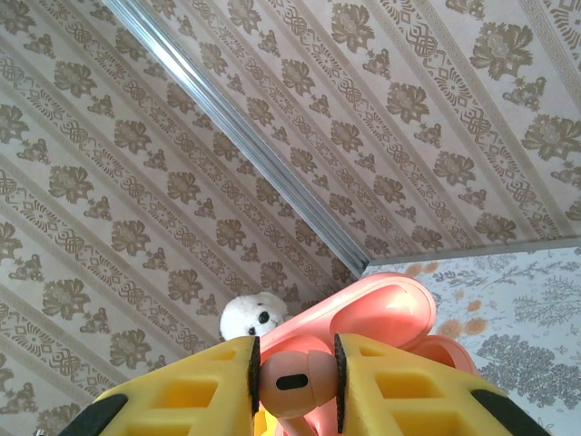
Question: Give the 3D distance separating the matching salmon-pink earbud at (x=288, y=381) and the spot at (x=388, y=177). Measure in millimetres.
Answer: Just about 622 millimetres.

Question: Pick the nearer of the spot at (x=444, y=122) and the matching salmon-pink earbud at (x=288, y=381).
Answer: That's the matching salmon-pink earbud at (x=288, y=381).

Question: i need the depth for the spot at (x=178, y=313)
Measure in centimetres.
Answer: I'd estimate 66.7 centimetres.

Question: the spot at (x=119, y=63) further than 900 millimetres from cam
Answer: No

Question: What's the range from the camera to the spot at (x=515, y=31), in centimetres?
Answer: It's about 39.6 centimetres away.

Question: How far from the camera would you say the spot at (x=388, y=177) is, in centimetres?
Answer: About 66.8 centimetres from the camera.

